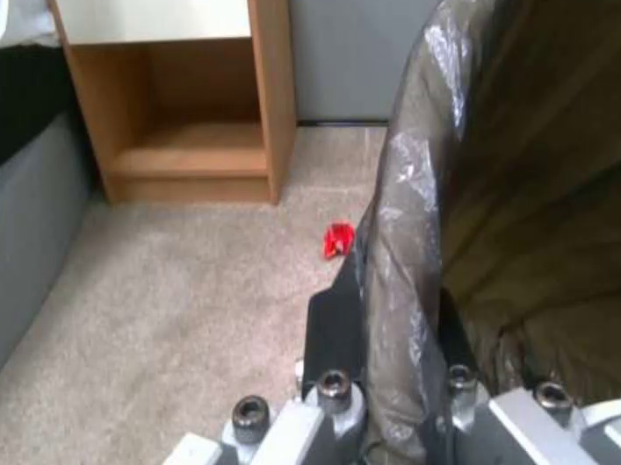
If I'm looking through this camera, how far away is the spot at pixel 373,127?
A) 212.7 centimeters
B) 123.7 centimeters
B
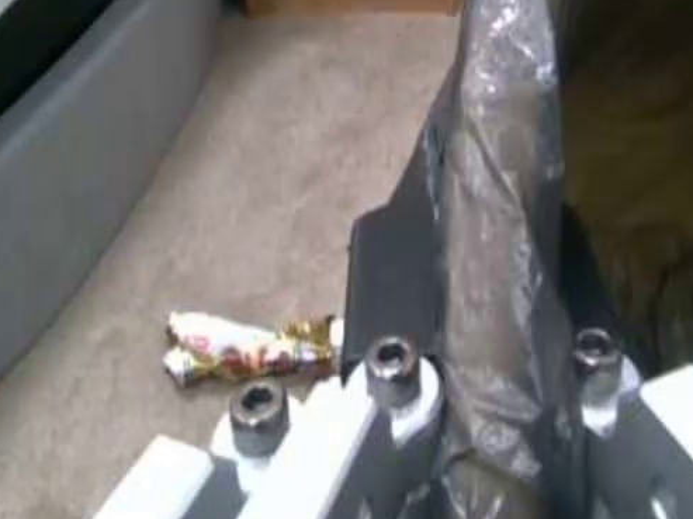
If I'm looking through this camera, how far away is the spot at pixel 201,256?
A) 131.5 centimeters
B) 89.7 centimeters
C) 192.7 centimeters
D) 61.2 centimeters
B
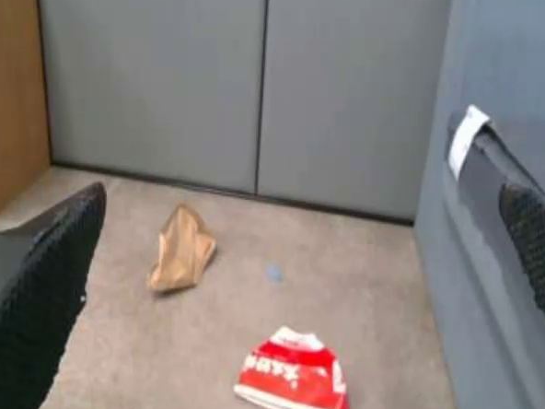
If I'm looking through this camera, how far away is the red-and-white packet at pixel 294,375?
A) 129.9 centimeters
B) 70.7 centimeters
B
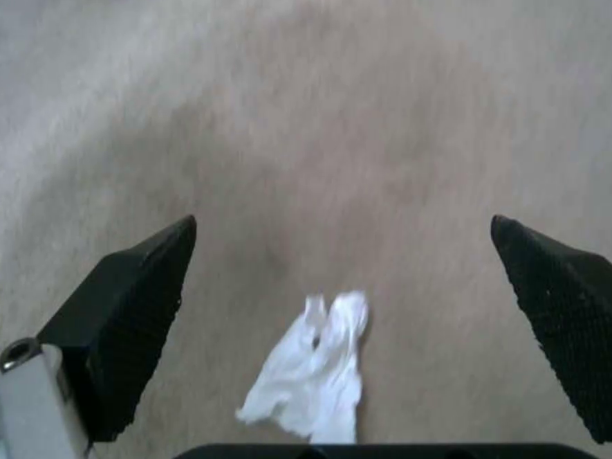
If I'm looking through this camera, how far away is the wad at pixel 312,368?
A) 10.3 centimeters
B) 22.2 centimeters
B
